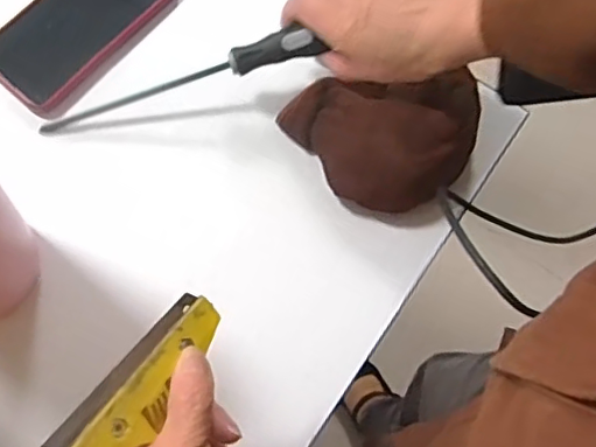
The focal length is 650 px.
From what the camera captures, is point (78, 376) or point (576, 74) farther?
point (78, 376)

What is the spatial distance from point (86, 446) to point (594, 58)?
1.049 feet

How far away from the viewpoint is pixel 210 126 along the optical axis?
1.600 feet

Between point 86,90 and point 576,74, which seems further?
point 86,90

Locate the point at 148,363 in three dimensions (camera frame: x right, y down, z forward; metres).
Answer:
(-0.070, 0.066, 0.300)

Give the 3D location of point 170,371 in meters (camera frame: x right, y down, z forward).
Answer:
(-0.061, 0.071, 0.308)

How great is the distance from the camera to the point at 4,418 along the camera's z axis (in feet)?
1.335

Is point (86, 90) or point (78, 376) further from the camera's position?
point (86, 90)

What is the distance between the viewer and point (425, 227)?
1.605 ft

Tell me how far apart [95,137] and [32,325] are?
145 mm

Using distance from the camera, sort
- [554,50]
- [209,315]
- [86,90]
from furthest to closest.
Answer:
[86,90] → [554,50] → [209,315]

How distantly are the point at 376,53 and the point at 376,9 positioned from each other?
0.027m

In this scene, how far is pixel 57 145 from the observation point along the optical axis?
462mm

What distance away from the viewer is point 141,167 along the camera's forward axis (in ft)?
1.553

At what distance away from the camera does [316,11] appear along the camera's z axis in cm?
43.5

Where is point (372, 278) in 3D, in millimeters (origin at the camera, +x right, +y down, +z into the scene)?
(50, 38, 476)

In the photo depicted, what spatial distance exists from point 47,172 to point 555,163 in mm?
791

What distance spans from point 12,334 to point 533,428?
32.5 centimetres

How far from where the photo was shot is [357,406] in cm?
116.7

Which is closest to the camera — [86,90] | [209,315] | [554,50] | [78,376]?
[209,315]

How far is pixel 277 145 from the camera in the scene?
1.612ft

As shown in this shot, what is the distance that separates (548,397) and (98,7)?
41.7 cm

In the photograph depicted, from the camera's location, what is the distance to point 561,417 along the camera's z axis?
22.9 centimetres
